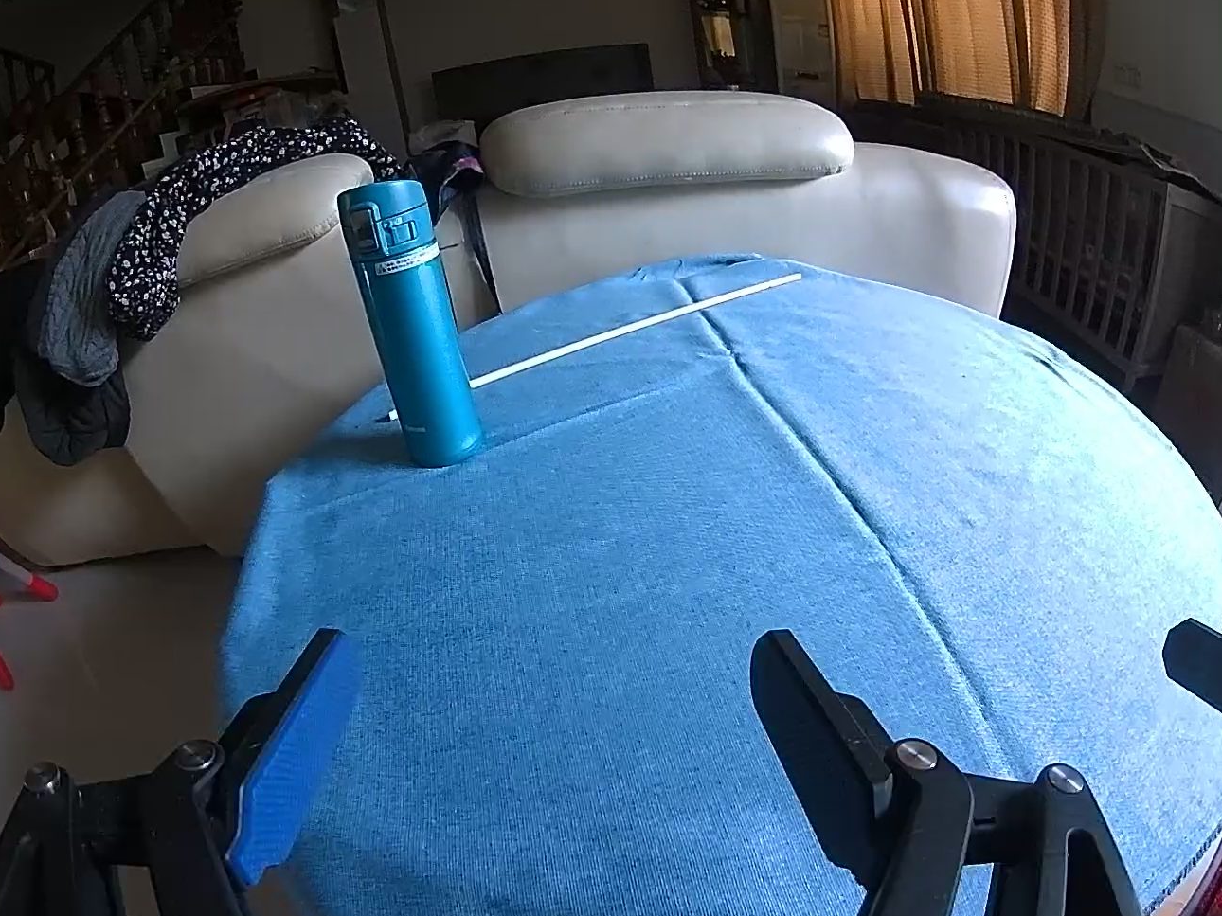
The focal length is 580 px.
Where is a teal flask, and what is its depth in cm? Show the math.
Position in the image: (415, 325)
Edges: (371, 334), (453, 314)
Apparent span = √((453 − 371)² + (334 − 314)²) = 84 px
Real span ≈ 6.0 cm
Depth = focal length × real span / apparent span = 580 × 6.0 / 84 = 41.4 cm
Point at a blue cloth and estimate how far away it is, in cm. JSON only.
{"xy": [742, 590], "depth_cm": 31.9}
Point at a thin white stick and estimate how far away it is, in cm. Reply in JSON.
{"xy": [637, 326], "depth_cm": 62.2}
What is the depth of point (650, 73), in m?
3.60
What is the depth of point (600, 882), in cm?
20.1
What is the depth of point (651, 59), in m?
3.57
